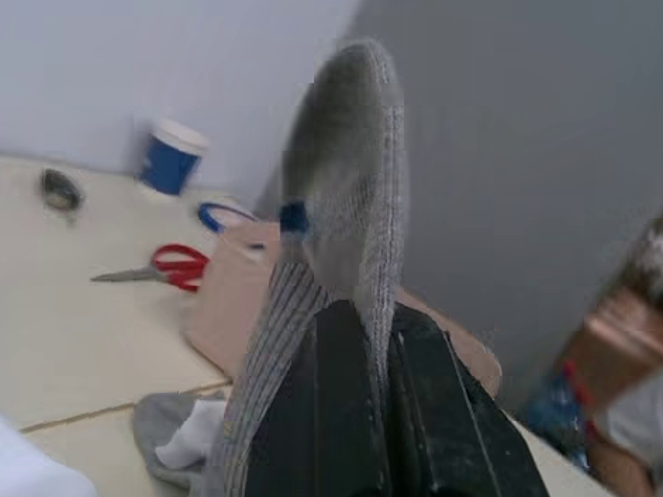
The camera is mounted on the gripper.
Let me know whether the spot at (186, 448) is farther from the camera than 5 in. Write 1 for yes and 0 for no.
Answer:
1
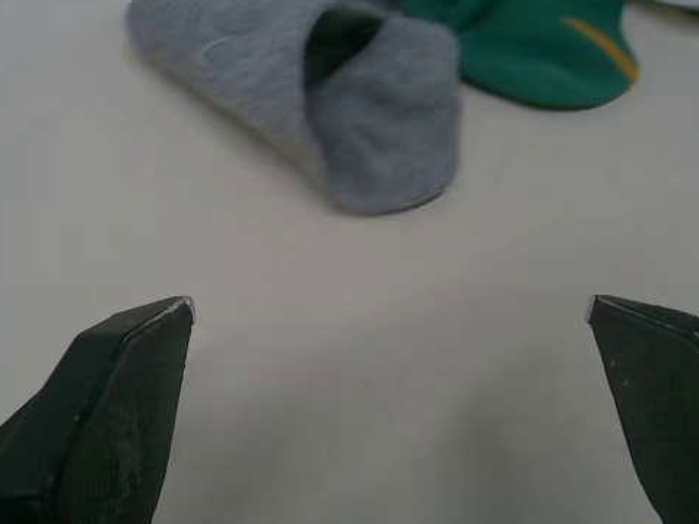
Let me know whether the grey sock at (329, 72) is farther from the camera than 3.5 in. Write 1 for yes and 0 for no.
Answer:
1
